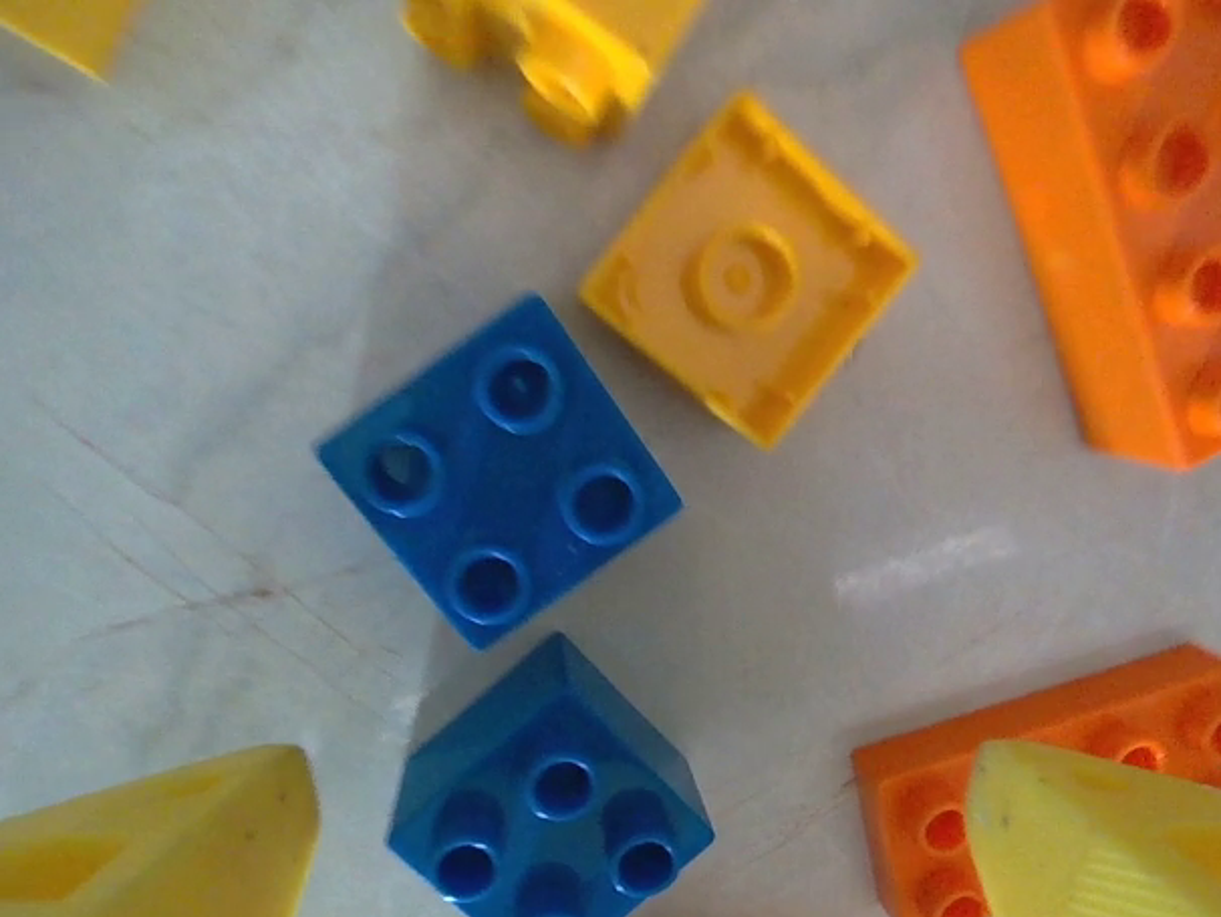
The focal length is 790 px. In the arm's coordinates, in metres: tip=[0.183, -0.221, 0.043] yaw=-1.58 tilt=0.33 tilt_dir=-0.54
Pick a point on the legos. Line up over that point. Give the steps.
Legos: pixel (496, 466)
Going straight down, the gripper lands at: (626, 747)
Offset right in the picture: about -0.014 m
Offset up in the picture: about 0.037 m
Picture right, in the arm's axes = (cos(yaw), sin(yaw)) = (cos(-1.58), sin(-1.58)) = (-0.009, -1.000)
Picture up, in the arm's axes = (-sin(yaw), cos(yaw)) = (1.000, -0.009)
Move = offset right * picture right + offset up * picture up = -0.014 * (-0.009, -1.000) + 0.037 * (1.000, -0.009) = (0.037, 0.014) m
Goal = tip + move = (0.183, -0.221) + (0.037, 0.014) = (0.220, -0.207) m
Distance to move = sqrt(0.037^2 + 0.014^2) = 0.040 m
Lined up to begin with (within 0.02 m)? 0.040 >= 0.02, so no
